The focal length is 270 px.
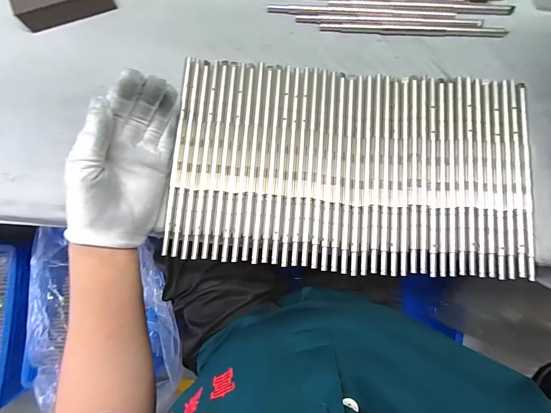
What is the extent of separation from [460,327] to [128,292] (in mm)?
635

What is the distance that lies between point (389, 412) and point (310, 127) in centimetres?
24.8

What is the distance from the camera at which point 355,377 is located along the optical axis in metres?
0.183

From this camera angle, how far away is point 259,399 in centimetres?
18.0

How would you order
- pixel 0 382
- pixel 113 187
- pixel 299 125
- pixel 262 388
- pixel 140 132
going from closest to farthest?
pixel 262 388 < pixel 113 187 < pixel 140 132 < pixel 299 125 < pixel 0 382

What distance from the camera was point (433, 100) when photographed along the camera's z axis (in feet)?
0.993

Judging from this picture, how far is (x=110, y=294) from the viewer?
25.9 cm

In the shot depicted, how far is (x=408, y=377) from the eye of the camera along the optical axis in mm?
178

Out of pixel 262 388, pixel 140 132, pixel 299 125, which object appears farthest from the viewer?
pixel 299 125

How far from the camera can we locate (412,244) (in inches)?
11.02

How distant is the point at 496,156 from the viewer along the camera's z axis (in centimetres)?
29.4

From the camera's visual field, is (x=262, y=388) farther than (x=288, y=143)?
No

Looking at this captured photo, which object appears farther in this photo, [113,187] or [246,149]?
[246,149]

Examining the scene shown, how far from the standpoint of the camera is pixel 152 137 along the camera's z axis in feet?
0.894

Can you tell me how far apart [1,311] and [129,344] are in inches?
28.40

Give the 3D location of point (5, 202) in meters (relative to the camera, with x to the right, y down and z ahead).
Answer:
(-0.278, -0.004, 0.283)

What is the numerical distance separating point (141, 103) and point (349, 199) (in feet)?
0.722

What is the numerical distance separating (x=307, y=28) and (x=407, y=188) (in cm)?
21.4

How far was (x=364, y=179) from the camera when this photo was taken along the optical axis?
28.8cm

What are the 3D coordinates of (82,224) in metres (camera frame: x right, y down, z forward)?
(-0.163, 0.015, 0.231)

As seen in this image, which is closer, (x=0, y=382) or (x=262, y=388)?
(x=262, y=388)

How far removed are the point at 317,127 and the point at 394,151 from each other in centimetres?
8.5

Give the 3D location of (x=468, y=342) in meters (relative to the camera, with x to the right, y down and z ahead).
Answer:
(0.397, 0.279, 0.563)
